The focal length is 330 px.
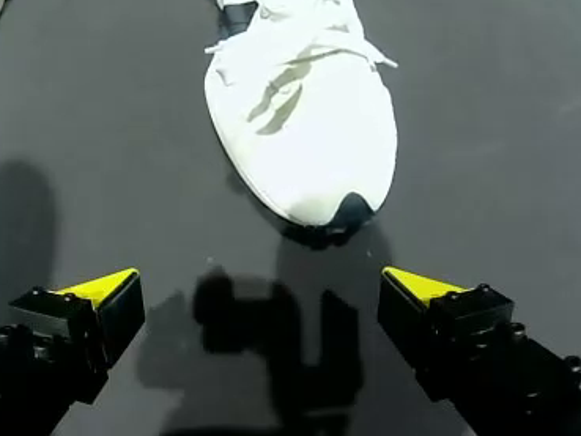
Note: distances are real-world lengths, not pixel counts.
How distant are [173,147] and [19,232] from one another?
0.149 m

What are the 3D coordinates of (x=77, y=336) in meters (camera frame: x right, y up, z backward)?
(-0.051, -0.032, -0.068)

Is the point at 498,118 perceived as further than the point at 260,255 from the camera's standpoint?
Yes

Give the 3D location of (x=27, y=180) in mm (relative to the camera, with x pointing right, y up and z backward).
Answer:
(-213, 21, -210)

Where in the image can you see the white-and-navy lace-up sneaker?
(301, 77)

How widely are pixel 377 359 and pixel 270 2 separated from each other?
0.218m

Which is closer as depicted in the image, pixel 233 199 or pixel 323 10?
pixel 323 10

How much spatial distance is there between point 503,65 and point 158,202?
1.052 feet

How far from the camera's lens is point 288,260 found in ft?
0.675

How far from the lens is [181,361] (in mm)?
190

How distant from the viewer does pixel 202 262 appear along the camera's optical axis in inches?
8.02

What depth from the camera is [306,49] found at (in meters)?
0.146

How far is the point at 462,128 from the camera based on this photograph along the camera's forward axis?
0.750 ft

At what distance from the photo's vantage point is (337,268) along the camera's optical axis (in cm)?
20.6

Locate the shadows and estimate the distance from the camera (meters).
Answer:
(254, 331), 0.196 meters

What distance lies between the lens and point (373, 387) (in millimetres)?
190

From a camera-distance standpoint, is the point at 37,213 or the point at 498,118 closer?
the point at 37,213

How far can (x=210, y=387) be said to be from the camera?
18.7cm

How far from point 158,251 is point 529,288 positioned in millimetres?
269
